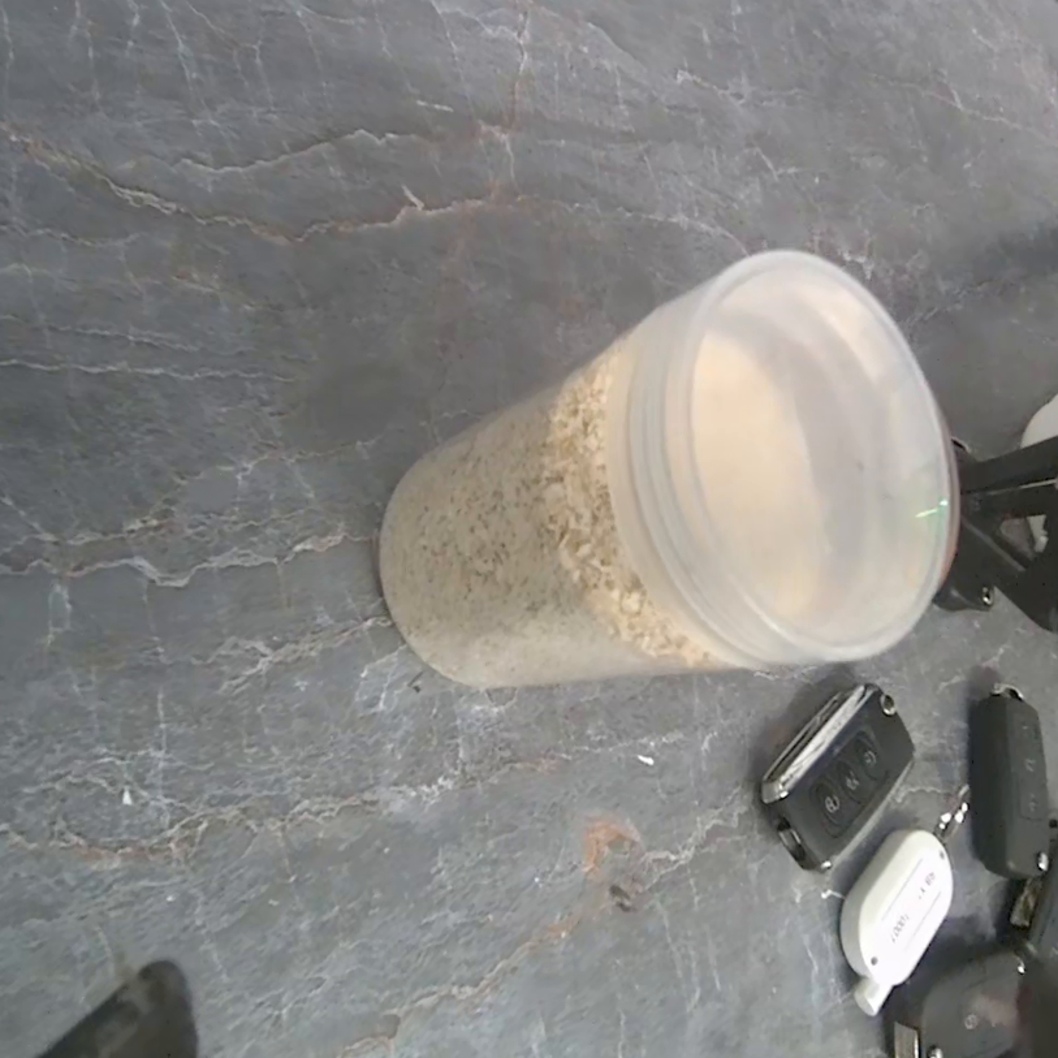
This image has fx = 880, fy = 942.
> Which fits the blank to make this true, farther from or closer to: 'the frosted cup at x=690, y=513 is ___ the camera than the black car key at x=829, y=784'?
Closer to.
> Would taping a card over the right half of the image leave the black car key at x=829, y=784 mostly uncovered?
No.
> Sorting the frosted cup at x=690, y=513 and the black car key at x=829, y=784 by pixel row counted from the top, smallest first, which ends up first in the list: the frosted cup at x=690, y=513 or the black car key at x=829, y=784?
The frosted cup.
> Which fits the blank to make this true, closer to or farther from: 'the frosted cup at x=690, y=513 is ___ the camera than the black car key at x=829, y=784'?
Closer to.
